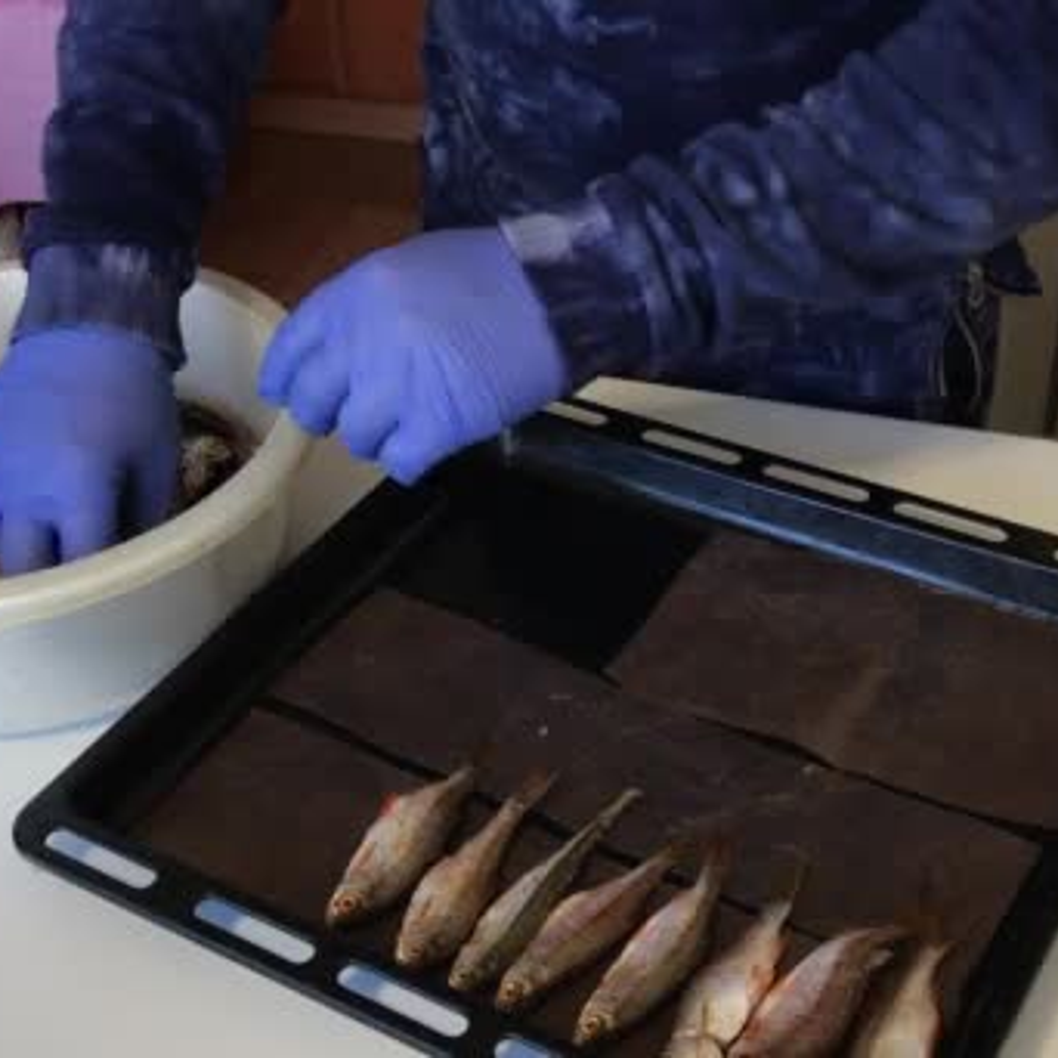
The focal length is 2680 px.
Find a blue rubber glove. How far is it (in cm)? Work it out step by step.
Pixel: (419, 351)
Endpoints: (261, 391), (546, 317)
Apparent span = sqrt((546 - 261)**2 + (391 - 317)**2) = 294 px
Actual span ~ 13.9 cm
Depth = focal length * actual span / apparent span = 2680 * 13.9 / 294 = 126.7 cm
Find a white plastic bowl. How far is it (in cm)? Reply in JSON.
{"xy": [4, 620], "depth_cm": 120.5}
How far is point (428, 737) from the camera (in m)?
1.238
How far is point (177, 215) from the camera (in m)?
1.425
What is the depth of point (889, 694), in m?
1.246
